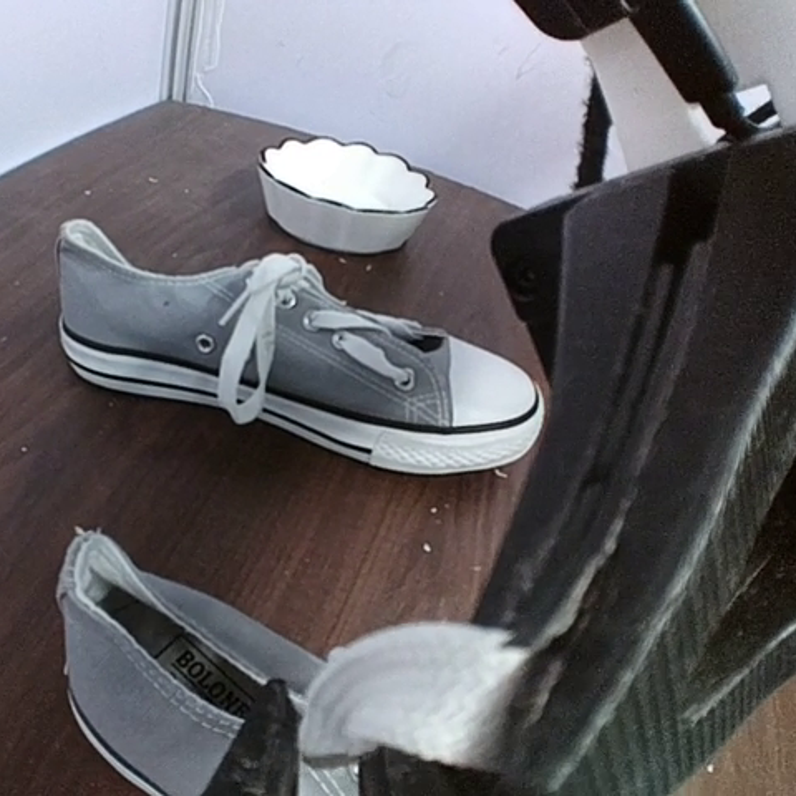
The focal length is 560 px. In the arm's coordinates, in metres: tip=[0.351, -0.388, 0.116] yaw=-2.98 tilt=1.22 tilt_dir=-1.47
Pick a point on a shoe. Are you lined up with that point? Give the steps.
Shoe: pixel (398, 397)
Going straight down, the gripper lands at: (278, 778)
Gap right in the image ≈ 0.040 m
Gap up in the image ≈ 0.151 m
Image right, in the arm's axes = (cos(yaw), sin(yaw)) = (cos(-2.98), sin(-2.98)) = (-0.987, -0.161)
Image up, in the arm's axes = (-sin(yaw), cos(yaw)) = (0.161, -0.987)
Move = gap right · image right + gap up · image up = 0.040 · (-0.987, -0.161) + 0.151 · (0.161, -0.987) = (-0.015, -0.155) m
Goal = tip + move = (0.351, -0.388) + (-0.015, -0.155) = (0.336, -0.543) m
Length of the move = √((-0.015)² + (-0.155)²) = 0.156 m
Lined up (within 0.02 m)? 0.156 ≥ 0.02, so no
